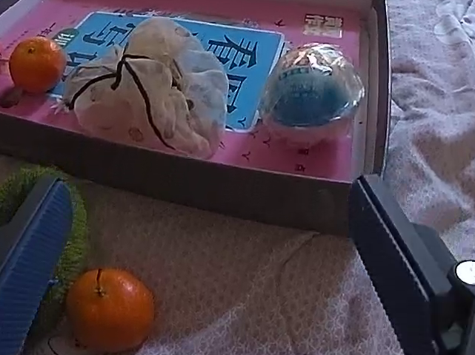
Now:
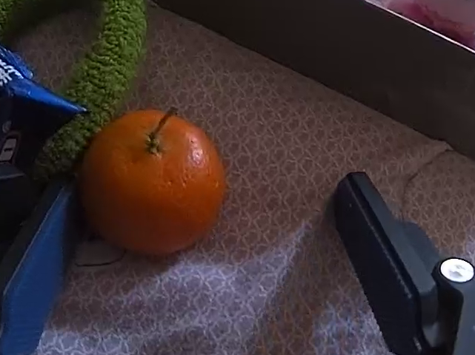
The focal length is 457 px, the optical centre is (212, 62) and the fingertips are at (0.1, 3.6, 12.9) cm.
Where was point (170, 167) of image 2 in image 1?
[116, 301]
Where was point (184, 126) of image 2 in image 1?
[118, 274]
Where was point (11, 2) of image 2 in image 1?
out of view
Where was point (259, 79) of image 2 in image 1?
[168, 223]
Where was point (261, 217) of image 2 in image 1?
[185, 311]
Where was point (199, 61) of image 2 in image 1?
[127, 219]
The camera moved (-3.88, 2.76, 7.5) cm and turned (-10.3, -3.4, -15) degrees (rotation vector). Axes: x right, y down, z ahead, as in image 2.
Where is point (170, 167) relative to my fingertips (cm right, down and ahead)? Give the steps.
Same point in image 1: (116, 301)
Lens distortion: too large to triangulate
Depth by eye: about 10.4 cm
Right of the camera = (x - centre x) * depth / focal length = (170 - 212) * 10.4 / 457 = -1.0 cm
Down from the camera = (y - centre y) * depth / focal length = (167 - 62) * 10.4 / 457 = 2.4 cm
From the fingertips = (right, down, depth) - fingertips = (-1.0, 2.4, 10.4) - (0.1, 3.6, 12.9) = (-1.1, -1.2, -2.5) cm
Between the fingers? maybe
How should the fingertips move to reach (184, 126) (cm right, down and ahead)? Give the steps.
Same point in image 1: (118, 274)
Lens distortion: too large to triangulate
Depth by eye: about 11.4 cm
Right of the camera = (x - centre x) * depth / focal length = (184 - 212) * 11.4 / 457 = -0.7 cm
Down from the camera = (y - centre y) * depth / focal length = (126 - 62) * 11.4 / 457 = 1.6 cm
From the fingertips = (right, down, depth) - fingertips = (-0.7, 1.6, 11.4) - (0.1, 3.6, 12.9) = (-0.8, -2.0, -1.5) cm
Between the fingers? no
